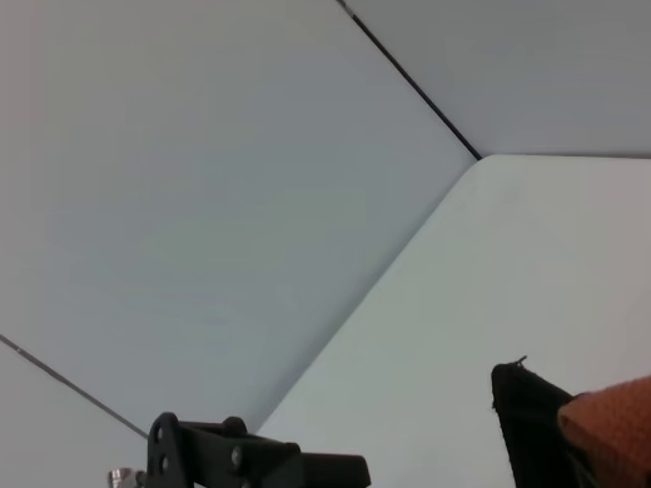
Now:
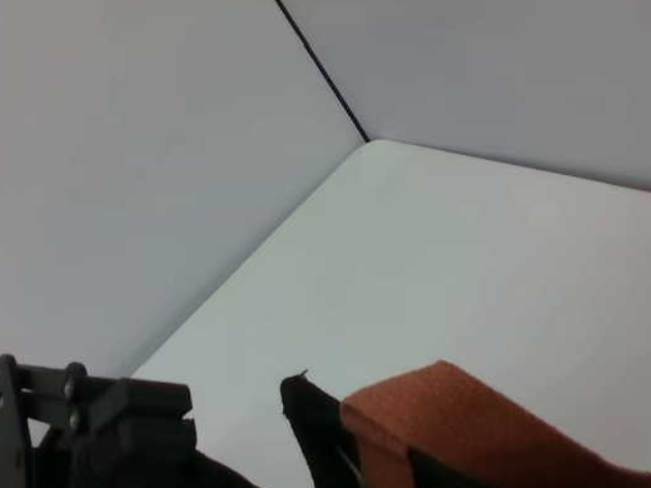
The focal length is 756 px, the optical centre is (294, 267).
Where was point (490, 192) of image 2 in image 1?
[618, 190]
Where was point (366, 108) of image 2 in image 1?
[473, 125]
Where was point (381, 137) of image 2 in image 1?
[493, 152]
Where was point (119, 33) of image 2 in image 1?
[220, 90]
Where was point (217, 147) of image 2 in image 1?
[326, 185]
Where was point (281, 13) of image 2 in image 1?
[374, 45]
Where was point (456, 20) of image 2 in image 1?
[552, 16]
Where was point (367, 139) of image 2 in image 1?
[479, 157]
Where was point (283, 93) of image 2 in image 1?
[386, 123]
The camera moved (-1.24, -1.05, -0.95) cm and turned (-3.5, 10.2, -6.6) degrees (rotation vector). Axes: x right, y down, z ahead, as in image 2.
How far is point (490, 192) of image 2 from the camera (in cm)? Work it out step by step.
Same point in image 1: (618, 190)
Lens distortion: small
Corrected for the turn = (618, 190) rotated by (3.5, -10.2, 6.6) degrees = (479, 177)
Disparity in y = 177 − 192 = -15 px
Pixels from centre = 177 − 267 = -90 px
Depth = (focal length × move down − pixels from centre × move ahead) ÷ disparity = (756 × (-1.05) − (-90) × (-0.95)) ÷ (-15) = (-793.8 − 85.5) ÷ (-15) = -879.3 ÷ (-15) = 58.6 cm
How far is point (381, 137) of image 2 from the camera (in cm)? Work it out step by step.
Same point in image 1: (493, 152)
Lens distortion: small
Corrected for the turn = (493, 152) rotated by (3.5, -10.2, 6.6) degrees = (370, 124)
Disparity in y = 124 − 137 = -13 px
Pixels from centre = 124 − 267 = -143 px
Depth = (focal length × move down − pixels from centre × move ahead) ÷ disparity = (756 × (-1.05) − (-143) × (-0.95)) ÷ (-13) = (-793.8 − 135.85) ÷ (-13) = -929.65 ÷ (-13) = 71.5 cm
